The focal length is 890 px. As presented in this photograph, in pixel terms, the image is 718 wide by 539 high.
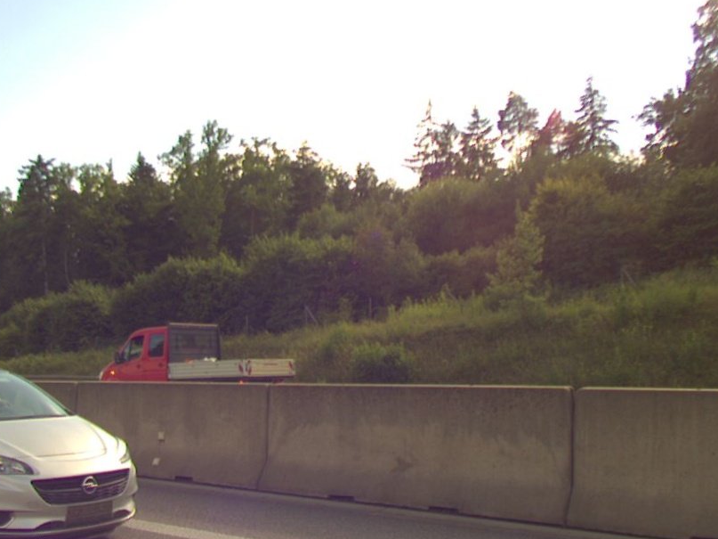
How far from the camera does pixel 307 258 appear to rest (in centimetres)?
4807

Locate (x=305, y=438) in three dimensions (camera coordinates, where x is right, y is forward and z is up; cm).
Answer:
(-58, 941, -176)

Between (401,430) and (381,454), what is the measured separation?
0.33 meters

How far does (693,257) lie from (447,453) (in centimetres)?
3380

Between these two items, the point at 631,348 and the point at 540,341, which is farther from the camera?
the point at 540,341

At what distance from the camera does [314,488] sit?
361 inches

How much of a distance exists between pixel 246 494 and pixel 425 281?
36.1 meters

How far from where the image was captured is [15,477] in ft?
20.5

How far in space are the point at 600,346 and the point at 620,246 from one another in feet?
32.8

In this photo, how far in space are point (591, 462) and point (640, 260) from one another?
112 ft

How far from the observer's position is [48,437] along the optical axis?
675cm

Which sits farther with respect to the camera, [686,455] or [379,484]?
[379,484]

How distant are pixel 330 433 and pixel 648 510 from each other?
10.6 ft

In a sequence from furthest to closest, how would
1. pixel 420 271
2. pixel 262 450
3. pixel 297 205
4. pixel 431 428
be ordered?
pixel 297 205
pixel 420 271
pixel 262 450
pixel 431 428

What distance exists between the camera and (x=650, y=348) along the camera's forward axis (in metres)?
29.7

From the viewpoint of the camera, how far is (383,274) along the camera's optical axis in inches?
1841

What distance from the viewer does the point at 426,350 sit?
34439 mm

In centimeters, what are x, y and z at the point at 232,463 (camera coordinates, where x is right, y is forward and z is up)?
(-144, 994, -216)

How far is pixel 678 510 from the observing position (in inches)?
282

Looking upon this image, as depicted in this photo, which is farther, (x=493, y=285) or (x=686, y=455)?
(x=493, y=285)

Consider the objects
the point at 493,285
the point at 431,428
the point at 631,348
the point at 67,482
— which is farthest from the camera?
the point at 493,285

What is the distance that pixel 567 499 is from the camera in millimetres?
7665

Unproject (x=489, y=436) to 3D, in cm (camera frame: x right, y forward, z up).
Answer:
(118, 822, -149)
